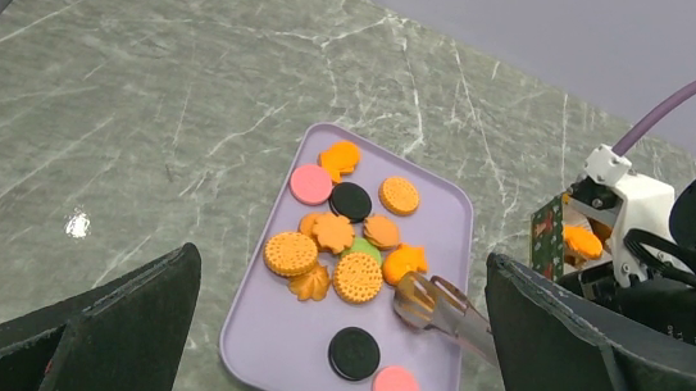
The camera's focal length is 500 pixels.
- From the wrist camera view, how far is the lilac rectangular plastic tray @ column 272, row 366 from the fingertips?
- 0.295 meters
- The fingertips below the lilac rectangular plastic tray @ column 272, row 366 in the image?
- no
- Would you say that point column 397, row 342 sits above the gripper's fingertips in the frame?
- no
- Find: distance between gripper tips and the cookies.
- 0.335 meters
